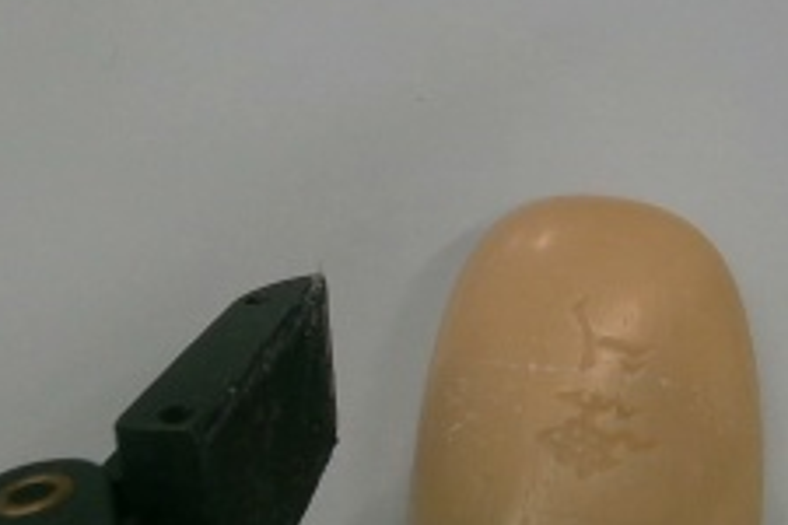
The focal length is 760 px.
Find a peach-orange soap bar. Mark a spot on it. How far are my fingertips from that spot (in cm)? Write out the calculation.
Where the fingertips would meet: at (573, 330), depth ≈ 11.4 cm
Peach-orange soap bar: at (590, 442), depth ≈ 12.2 cm
Forward = object depth − fingertip depth = 12.2 − 11.4 = 0.8 cm
Right of the fingertips ≈ 0.4 cm
Down from the fingertips ≈ 1.9 cm
Distance = √(forward² + right² + down²) = √(0.8² + 0.4² + 1.9²) = 2.1 cm
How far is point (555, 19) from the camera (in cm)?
20.6
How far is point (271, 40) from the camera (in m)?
0.200
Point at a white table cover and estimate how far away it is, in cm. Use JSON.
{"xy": [120, 71], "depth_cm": 19.3}
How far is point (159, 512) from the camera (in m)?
0.068
